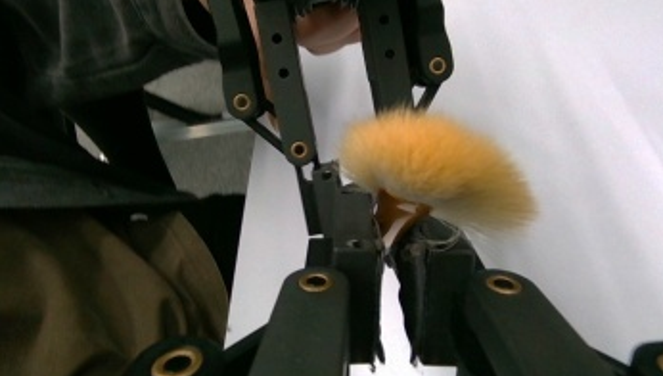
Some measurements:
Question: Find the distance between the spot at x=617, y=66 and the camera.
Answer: The camera is 11.7 inches from the spot at x=617, y=66.

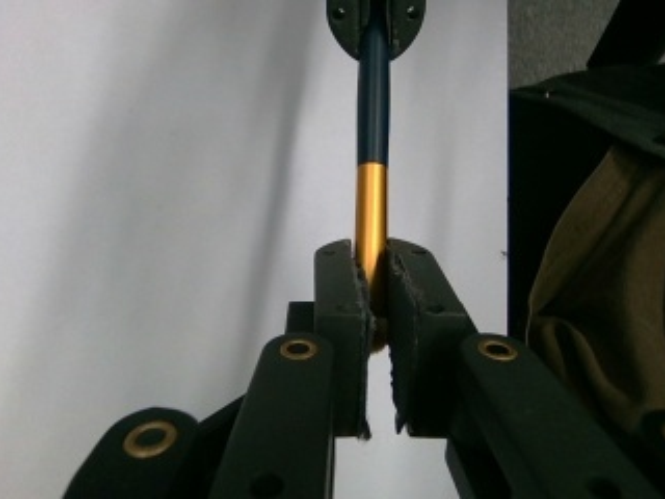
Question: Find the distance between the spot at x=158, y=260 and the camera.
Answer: The camera is 7.4 inches from the spot at x=158, y=260.

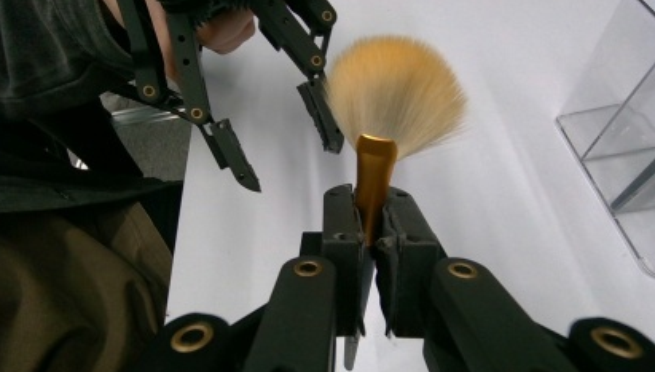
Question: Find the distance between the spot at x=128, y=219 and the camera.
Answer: The camera is 15.5 inches from the spot at x=128, y=219.

